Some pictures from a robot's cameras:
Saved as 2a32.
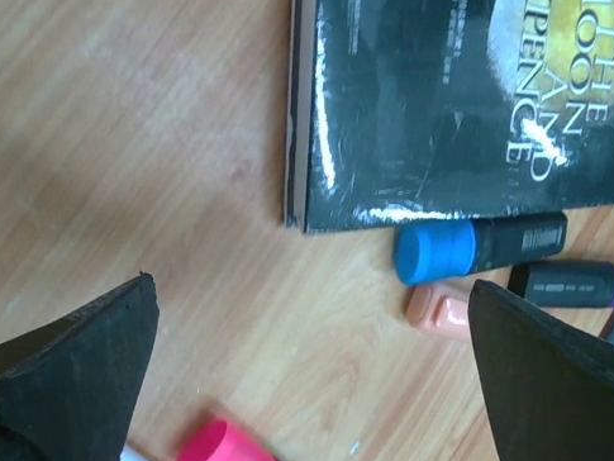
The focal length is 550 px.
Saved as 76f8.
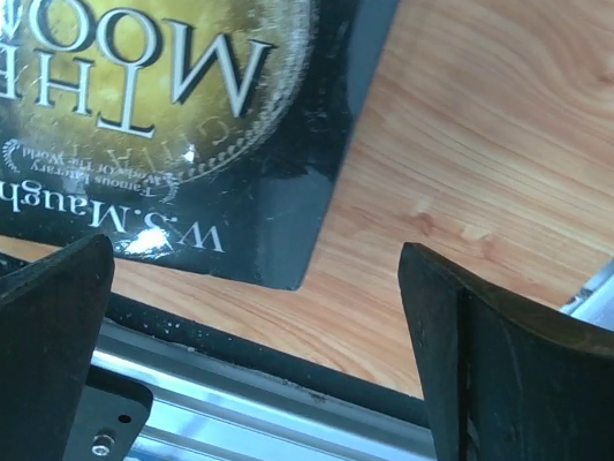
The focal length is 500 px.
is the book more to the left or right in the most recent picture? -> Left
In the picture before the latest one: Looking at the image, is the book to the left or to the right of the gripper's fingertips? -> Right
